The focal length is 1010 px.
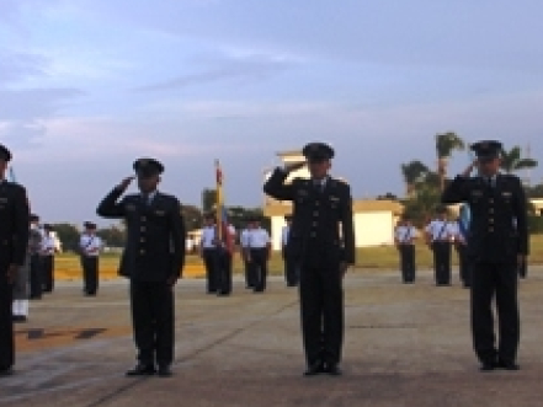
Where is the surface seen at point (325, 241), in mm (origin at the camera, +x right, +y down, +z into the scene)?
(453, 319, 8430)

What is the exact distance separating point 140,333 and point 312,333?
4.86 feet

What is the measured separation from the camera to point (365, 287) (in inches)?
873

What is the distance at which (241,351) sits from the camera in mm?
10139

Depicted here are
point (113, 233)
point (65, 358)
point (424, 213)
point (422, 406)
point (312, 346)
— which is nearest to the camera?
point (422, 406)

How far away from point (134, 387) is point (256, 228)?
16.2 metres

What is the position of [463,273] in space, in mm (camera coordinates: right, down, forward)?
(3924, 1434, 20530)

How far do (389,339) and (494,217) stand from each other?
2.75 metres

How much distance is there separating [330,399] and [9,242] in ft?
11.6

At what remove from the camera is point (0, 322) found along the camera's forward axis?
8950mm

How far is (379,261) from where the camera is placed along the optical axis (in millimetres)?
39795

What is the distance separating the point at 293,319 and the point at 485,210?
6001 millimetres

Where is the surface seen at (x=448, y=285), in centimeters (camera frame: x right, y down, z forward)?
(384, 179, 2175)

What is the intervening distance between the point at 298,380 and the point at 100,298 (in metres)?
14.2

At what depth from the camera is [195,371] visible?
869 centimetres

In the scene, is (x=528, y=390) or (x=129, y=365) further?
(x=129, y=365)

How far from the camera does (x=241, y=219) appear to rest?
102 feet

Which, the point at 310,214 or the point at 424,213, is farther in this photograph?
the point at 424,213

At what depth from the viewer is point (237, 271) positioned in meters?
36.3

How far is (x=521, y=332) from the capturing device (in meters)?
11.1

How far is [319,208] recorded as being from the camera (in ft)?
27.9

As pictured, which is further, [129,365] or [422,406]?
[129,365]

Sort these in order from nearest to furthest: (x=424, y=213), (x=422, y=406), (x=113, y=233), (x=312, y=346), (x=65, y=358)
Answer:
(x=422, y=406) → (x=312, y=346) → (x=65, y=358) → (x=424, y=213) → (x=113, y=233)
